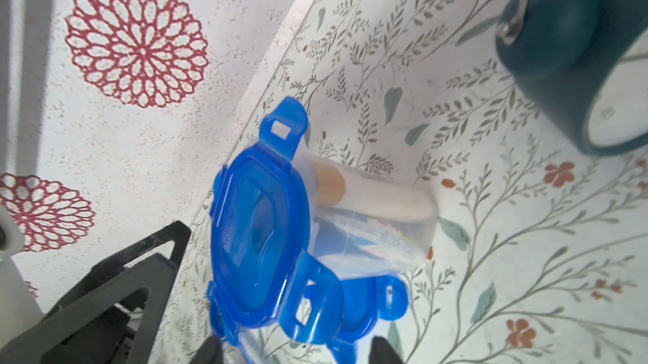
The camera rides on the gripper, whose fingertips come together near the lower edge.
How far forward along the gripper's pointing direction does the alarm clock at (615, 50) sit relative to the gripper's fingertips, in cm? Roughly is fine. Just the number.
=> 5
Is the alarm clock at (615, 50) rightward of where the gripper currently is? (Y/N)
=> Y
